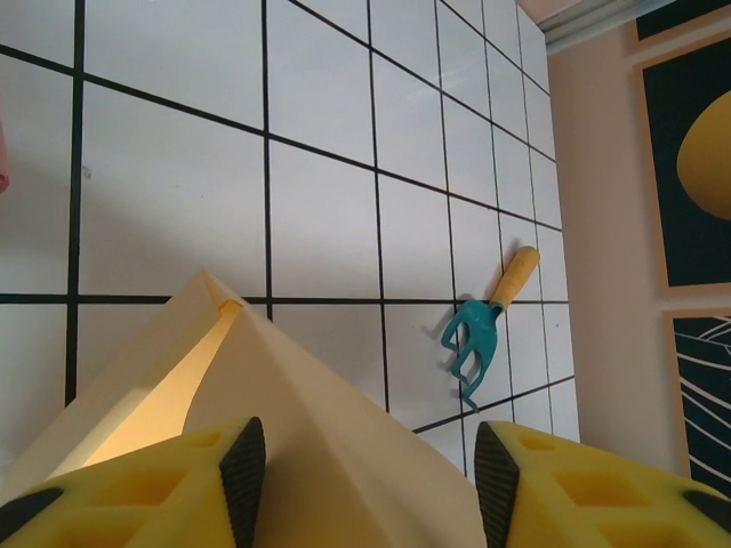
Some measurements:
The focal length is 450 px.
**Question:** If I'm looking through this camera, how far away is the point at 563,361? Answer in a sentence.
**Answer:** That's 0.583 m.

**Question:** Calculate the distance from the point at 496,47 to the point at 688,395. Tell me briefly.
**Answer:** roughly 0.496 m

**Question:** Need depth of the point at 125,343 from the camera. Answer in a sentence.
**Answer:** The camera is 0.202 m from the point at 125,343.

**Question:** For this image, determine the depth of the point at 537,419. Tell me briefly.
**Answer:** Depth: 0.511 m.

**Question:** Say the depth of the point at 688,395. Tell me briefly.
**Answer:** Roughly 0.569 m.

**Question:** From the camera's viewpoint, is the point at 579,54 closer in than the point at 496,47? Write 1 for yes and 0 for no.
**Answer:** 0

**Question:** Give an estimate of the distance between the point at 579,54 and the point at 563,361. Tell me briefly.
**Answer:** Just about 0.466 m.

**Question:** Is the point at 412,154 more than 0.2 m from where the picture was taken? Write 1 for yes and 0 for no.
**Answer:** 1

